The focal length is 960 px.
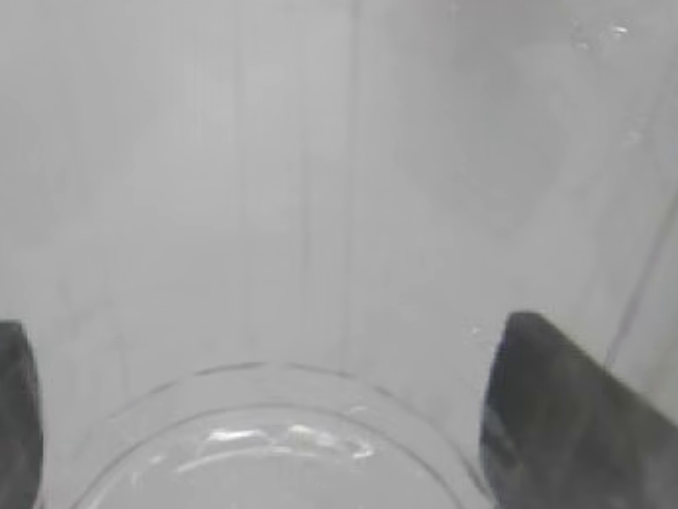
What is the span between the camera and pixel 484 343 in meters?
0.145

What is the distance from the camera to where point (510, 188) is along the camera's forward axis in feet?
0.760

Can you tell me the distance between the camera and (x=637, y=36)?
270 millimetres

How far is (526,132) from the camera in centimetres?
24.5
